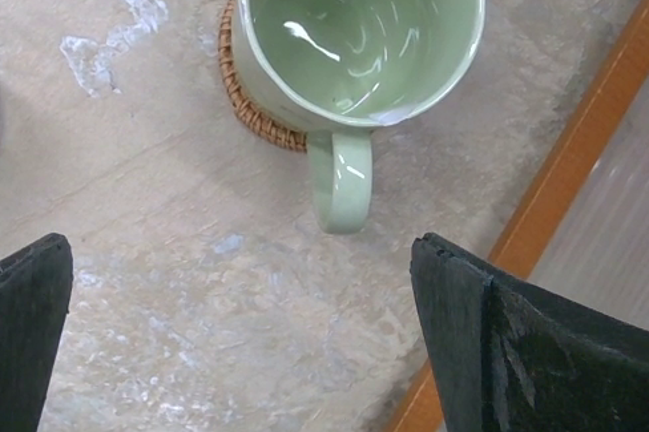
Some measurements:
how far forward must the claw go to be level with the pale green mug at (359, 0)
(in cm) 16.0 cm
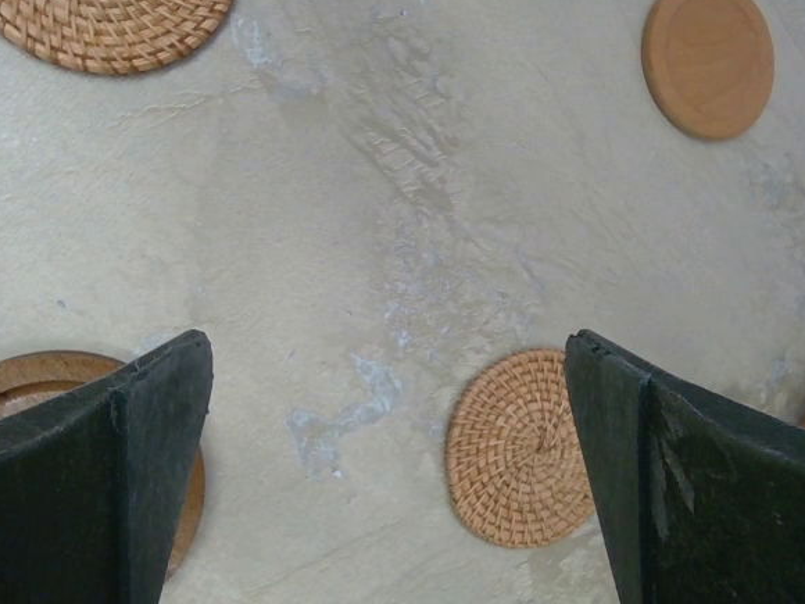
how far forward must the claw go to be level with the ringed coaster at (708, 52)
(in cm) 22.3 cm
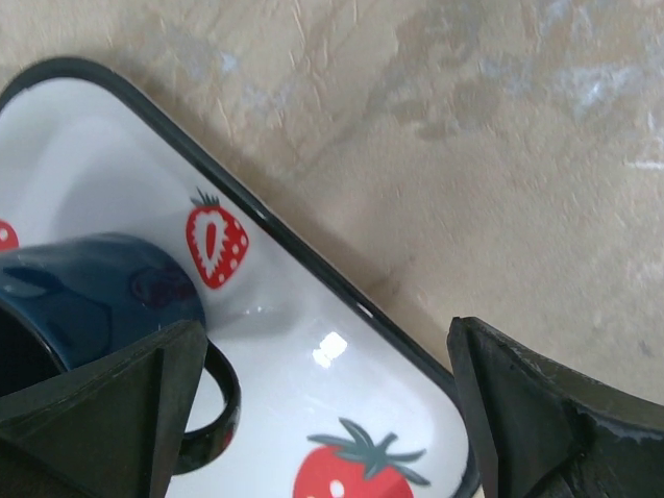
how far forward must the claw go to be level with the strawberry-print tray at (82, 165)
(in cm) 8.3 cm
